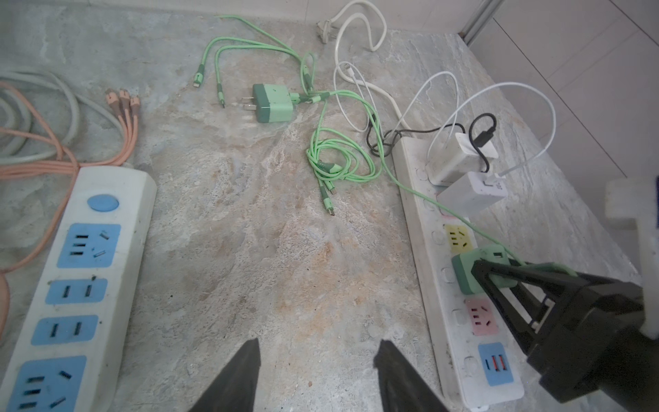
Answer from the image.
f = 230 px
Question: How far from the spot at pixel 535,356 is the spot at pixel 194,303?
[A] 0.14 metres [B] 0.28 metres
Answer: B

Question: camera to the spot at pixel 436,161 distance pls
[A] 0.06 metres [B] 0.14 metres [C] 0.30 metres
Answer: C

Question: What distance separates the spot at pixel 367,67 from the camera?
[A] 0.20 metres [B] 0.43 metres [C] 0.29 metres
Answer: B

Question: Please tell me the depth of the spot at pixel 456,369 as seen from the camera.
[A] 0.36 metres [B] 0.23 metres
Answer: B

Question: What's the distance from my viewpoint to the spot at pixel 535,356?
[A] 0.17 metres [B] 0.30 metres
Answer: A

